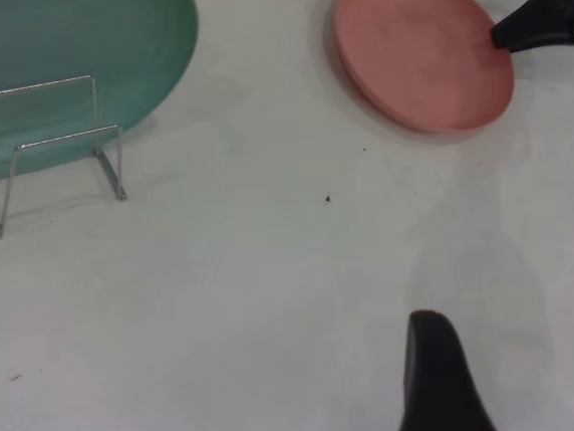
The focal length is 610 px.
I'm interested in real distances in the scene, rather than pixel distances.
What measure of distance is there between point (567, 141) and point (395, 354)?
0.34m

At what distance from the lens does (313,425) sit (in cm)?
43.5

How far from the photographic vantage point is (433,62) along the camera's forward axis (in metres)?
0.63

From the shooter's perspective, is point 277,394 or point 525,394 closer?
point 277,394

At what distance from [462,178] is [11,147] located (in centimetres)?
38.8

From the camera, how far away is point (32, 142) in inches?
16.11

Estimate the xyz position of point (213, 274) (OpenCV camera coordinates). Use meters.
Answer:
(-0.054, 0.044, 0.454)

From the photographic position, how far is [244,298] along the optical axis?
0.46 meters

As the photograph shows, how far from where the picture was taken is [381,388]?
46.5 centimetres

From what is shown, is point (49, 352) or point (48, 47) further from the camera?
point (48, 47)

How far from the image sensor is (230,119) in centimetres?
51.7

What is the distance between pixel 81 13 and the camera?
18.05 inches

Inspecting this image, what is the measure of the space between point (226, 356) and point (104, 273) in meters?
0.10

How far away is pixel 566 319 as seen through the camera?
559mm

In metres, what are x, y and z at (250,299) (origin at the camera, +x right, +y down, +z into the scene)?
(-0.027, 0.063, 0.456)

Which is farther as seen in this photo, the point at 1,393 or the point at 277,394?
the point at 277,394

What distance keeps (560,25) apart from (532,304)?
0.28 meters
